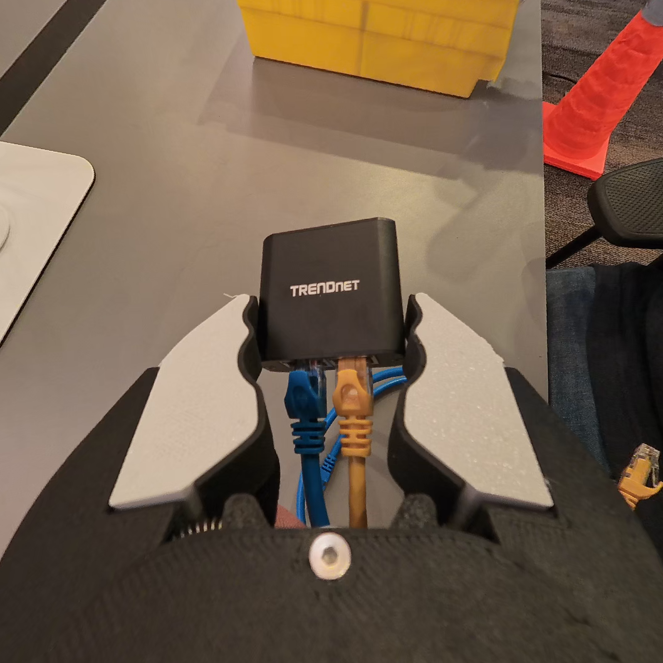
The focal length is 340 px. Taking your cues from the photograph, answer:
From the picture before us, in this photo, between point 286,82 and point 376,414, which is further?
point 286,82

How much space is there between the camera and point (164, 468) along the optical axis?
0.216 ft

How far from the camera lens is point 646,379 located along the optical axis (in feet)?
0.867

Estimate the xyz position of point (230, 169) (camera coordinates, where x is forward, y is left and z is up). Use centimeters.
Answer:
(34.5, 10.5, 17.0)

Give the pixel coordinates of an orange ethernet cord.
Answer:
[352, 408]

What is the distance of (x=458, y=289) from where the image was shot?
307 mm

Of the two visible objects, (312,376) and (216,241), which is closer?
(312,376)

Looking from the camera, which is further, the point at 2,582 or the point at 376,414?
the point at 376,414

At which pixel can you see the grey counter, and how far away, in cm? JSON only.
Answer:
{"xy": [175, 166], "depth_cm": 34.4}

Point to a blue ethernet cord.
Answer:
[305, 408]

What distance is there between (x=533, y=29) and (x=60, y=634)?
66.2 centimetres

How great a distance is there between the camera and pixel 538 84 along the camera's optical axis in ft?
1.309

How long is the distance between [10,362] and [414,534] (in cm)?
35.2

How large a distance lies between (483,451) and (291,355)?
64 millimetres

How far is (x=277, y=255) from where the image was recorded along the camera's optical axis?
12.6 cm

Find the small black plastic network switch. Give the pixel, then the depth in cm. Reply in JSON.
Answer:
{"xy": [330, 291], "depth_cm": 11.6}

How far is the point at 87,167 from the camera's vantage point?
33.5 centimetres

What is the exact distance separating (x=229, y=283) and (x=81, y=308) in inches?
5.00

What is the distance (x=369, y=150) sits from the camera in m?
0.358

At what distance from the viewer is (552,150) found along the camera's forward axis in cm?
126.1

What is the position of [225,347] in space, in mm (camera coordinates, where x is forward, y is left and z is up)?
(97, 31, -4)
